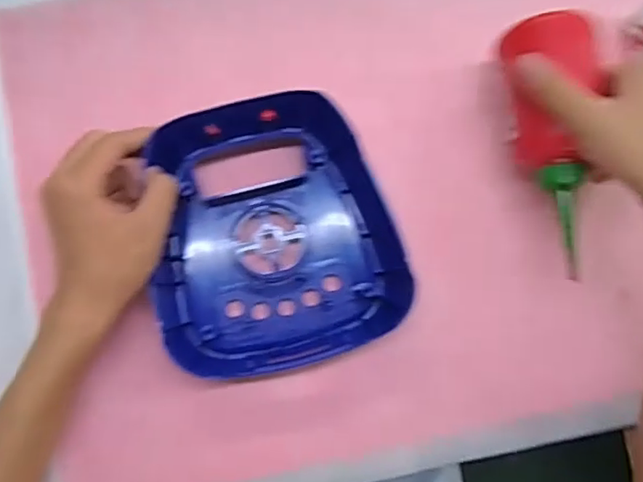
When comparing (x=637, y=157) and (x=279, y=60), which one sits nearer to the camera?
(x=637, y=157)

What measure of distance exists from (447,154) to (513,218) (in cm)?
6.9

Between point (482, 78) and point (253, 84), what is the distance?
180 millimetres

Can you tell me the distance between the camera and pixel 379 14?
45.6 cm

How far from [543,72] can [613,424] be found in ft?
0.788

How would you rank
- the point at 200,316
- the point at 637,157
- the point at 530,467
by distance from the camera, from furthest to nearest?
1. the point at 530,467
2. the point at 200,316
3. the point at 637,157

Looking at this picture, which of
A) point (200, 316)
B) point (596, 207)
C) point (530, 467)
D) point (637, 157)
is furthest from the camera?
point (530, 467)

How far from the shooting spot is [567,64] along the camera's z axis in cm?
38.0

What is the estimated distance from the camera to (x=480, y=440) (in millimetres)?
418

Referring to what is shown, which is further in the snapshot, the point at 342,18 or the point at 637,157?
the point at 342,18

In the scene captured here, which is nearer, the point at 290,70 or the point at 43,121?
the point at 43,121

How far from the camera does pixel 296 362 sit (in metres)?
0.390

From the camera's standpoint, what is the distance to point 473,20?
45.6 cm

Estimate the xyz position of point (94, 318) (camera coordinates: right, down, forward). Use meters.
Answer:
(-0.137, 0.046, 0.332)

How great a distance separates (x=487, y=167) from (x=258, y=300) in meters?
0.205

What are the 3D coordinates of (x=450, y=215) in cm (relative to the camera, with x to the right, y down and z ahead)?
(9.8, -2.0, 45.4)

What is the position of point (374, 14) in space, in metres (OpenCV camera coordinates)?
(0.040, -0.180, 0.456)

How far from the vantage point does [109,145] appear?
0.347 m

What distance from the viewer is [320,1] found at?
44.9cm

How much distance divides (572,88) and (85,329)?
1.073 ft

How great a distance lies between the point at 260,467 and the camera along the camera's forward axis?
16.56 inches

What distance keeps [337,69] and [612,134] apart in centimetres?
20.5

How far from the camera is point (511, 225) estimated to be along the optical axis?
1.481 ft
